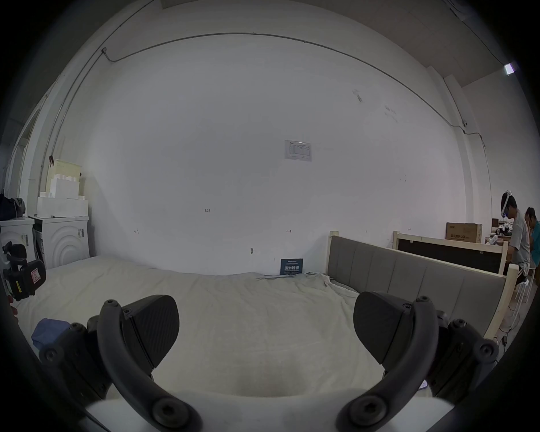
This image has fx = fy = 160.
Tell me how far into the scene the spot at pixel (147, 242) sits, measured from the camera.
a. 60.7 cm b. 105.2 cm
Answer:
b.
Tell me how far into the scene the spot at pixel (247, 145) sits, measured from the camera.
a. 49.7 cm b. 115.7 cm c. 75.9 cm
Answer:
b.
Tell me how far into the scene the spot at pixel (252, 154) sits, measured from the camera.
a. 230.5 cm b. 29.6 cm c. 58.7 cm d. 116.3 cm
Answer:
d.
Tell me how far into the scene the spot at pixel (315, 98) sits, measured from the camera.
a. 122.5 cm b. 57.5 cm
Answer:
a.
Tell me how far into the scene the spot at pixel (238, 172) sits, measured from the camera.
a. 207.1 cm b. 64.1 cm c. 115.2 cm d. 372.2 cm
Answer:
c.
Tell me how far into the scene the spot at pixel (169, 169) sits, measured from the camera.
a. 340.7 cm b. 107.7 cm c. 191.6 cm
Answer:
b.
